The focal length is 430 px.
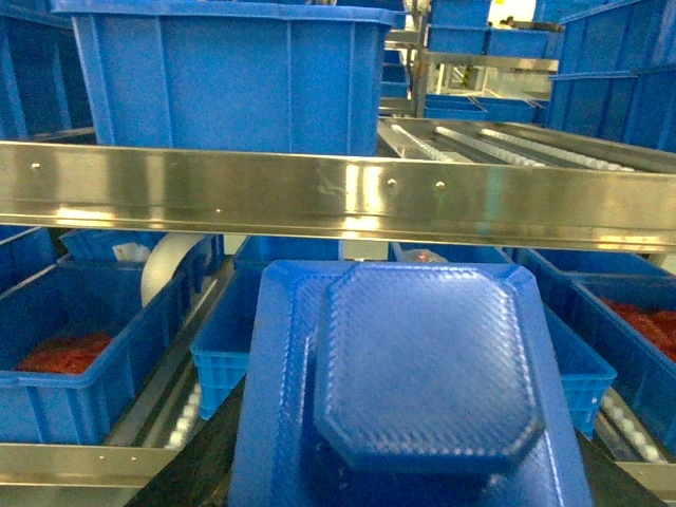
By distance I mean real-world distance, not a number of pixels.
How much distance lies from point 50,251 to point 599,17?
1711mm

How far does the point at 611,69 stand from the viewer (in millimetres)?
1038

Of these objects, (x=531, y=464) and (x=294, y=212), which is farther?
(x=294, y=212)

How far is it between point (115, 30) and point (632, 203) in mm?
615

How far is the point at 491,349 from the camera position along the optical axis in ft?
0.213

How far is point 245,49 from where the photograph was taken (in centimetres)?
43.9

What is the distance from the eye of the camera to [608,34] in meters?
1.035

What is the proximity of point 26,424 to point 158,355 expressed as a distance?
0.992 ft

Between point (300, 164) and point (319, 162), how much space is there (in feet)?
0.069

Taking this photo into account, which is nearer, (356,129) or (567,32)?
(356,129)

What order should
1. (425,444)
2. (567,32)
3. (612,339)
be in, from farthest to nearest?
1. (567,32)
2. (612,339)
3. (425,444)

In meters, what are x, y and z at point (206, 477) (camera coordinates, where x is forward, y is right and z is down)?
(0.062, -0.021, 0.031)

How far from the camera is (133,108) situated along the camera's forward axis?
0.464 m

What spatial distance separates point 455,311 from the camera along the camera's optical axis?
67 millimetres

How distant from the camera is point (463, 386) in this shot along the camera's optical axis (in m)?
0.063

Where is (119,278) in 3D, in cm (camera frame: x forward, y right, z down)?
(111.5, -59.3, 3.7)

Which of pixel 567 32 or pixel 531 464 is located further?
pixel 567 32

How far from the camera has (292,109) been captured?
1.526ft

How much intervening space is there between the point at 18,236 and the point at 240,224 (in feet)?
3.621

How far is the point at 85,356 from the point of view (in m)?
0.941

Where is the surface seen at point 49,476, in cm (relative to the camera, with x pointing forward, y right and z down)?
(77.0, -53.6, 38.5)

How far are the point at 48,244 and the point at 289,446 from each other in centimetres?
158.9

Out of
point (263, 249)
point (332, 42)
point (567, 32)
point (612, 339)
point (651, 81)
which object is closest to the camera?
point (332, 42)
